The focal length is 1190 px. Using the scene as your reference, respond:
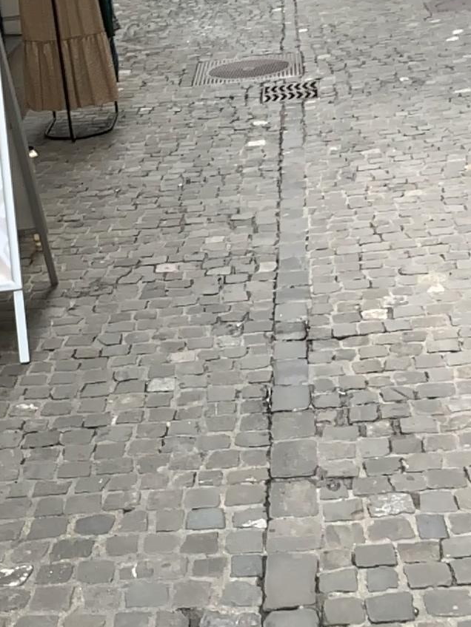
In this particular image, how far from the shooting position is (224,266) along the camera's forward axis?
15.4 ft

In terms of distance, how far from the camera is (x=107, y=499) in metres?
3.11

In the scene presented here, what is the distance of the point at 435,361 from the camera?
368 cm

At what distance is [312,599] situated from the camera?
2.61m

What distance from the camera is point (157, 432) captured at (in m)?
3.44

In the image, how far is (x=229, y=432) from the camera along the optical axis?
3.39 m

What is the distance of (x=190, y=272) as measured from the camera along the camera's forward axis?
15.3ft

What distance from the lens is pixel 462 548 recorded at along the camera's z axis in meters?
2.71
